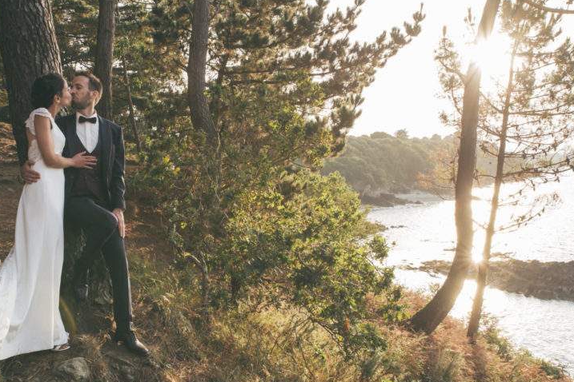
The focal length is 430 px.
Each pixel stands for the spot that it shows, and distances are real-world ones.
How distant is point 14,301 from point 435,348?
883 cm

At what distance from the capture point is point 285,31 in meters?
11.3

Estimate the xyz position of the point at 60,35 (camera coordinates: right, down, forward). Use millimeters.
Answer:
(-8047, -5530, 14619)

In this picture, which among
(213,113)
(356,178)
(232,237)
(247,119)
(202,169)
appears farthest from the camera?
(356,178)

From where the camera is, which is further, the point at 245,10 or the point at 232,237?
the point at 245,10

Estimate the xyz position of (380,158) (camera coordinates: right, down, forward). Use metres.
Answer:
(14.04, -4.92, 66.19)

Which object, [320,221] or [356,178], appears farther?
[356,178]

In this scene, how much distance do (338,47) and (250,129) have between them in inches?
223

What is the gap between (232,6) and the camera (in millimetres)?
10773

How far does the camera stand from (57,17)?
13752 millimetres

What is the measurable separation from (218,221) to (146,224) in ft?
9.55

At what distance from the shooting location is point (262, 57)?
11938mm

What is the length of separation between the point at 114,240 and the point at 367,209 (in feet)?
27.8

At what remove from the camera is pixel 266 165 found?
6.39 meters

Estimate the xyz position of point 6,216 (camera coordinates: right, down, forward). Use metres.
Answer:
(-3.63, 0.33, 5.28)

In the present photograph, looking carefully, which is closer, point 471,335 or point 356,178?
point 471,335

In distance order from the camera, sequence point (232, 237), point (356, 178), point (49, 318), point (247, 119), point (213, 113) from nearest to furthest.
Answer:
point (49, 318) < point (232, 237) < point (247, 119) < point (213, 113) < point (356, 178)

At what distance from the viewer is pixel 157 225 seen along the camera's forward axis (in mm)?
7377

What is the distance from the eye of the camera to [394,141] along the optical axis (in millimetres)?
74187

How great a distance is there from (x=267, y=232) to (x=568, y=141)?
10.4 m

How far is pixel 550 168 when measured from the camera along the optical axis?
11.4 metres

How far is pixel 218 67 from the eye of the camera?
38.0 feet

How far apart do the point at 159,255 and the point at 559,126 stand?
10.9 meters
